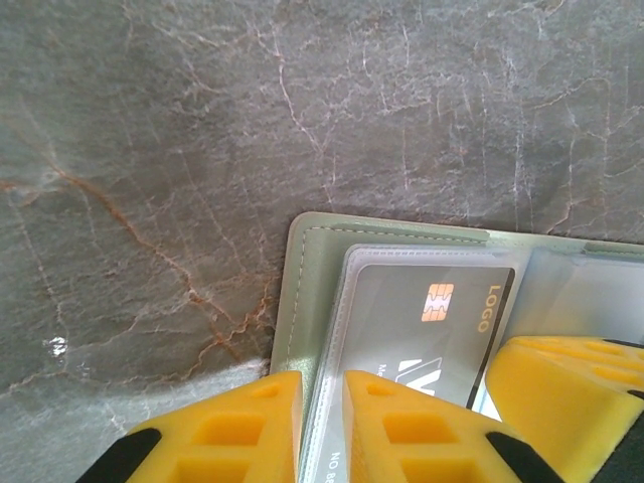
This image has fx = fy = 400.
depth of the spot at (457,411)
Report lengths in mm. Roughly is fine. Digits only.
70
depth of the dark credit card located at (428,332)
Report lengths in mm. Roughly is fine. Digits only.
111
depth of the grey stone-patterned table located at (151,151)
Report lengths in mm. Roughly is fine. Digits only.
79
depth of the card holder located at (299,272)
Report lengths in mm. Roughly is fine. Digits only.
97
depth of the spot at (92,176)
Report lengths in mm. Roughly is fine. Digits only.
76
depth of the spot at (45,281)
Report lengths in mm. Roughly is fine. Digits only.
79
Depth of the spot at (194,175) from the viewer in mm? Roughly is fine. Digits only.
83
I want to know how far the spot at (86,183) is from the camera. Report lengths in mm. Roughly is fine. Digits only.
76
